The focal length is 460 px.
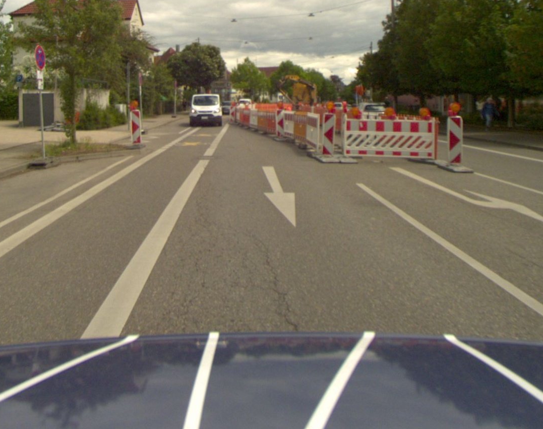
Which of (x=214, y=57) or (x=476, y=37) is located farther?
(x=214, y=57)

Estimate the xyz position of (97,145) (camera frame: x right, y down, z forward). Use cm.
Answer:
(-589, -221, 1463)

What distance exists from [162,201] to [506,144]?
49.3ft

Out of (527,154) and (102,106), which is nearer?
(527,154)

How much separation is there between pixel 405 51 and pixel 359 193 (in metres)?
24.2

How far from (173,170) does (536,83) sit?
18283 mm

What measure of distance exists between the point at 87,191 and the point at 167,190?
61.2 inches

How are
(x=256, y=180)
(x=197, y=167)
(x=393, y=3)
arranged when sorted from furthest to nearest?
1. (x=393, y=3)
2. (x=197, y=167)
3. (x=256, y=180)

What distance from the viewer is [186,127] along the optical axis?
26.7 m

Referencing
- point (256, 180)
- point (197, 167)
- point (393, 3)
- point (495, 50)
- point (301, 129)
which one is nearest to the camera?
point (256, 180)

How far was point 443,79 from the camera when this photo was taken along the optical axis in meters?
27.5

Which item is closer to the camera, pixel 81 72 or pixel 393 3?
pixel 81 72

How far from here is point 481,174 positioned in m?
11.5

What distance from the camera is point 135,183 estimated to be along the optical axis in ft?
30.3

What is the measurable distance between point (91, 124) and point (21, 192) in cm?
1325

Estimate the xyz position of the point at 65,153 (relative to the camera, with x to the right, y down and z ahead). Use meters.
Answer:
(-5.96, -1.66, 12.52)

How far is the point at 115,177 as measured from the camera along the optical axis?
10020 mm

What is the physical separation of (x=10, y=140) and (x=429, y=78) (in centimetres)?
2356

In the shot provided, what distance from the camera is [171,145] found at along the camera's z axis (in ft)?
54.3

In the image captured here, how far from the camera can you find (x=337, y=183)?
381 inches

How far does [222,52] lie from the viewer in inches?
1791

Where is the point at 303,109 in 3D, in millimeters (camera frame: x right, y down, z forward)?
(2837, -9857, 42940)

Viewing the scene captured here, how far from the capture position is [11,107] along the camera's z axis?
24.8 metres
